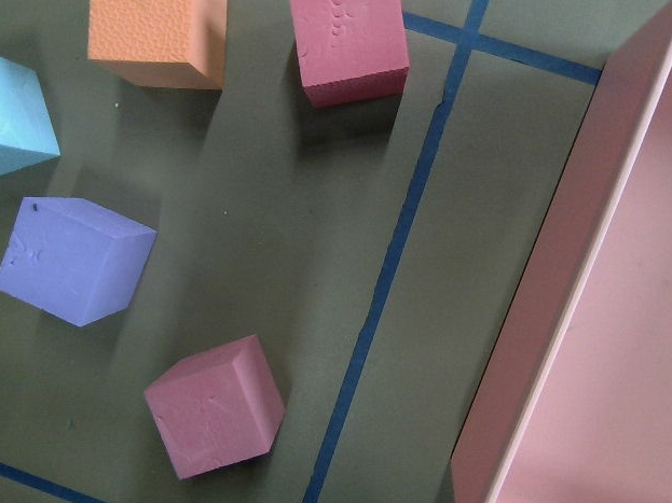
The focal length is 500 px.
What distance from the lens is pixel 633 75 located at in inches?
10.02

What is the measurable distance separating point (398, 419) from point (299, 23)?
26.0cm

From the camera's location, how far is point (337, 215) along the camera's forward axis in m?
0.34

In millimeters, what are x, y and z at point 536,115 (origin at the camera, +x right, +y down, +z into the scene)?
(129, -87, 320)

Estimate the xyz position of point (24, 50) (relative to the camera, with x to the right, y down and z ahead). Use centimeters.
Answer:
(-21.8, -14.1, 34.6)

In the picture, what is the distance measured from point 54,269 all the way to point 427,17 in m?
0.28

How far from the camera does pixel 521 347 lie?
0.911ft

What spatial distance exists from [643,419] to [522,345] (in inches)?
4.98

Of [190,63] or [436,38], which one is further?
[436,38]

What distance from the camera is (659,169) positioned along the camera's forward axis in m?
0.31

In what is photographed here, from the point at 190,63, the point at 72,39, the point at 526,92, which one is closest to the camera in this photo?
the point at 190,63

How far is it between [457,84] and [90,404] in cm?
34.1

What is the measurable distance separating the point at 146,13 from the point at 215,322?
19.8cm

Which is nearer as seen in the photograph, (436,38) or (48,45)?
(436,38)

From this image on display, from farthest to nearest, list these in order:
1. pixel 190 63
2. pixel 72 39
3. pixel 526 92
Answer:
pixel 72 39, pixel 526 92, pixel 190 63

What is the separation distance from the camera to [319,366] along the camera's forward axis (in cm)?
34.6

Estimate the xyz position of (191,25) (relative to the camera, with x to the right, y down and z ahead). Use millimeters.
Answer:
(-81, -126, 277)

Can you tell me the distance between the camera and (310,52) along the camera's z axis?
27.3cm

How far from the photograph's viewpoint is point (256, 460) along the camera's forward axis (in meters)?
0.36

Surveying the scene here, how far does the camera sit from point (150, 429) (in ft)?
1.18

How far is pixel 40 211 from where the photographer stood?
293 millimetres

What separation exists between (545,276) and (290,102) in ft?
0.64

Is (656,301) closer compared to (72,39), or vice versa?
(656,301)
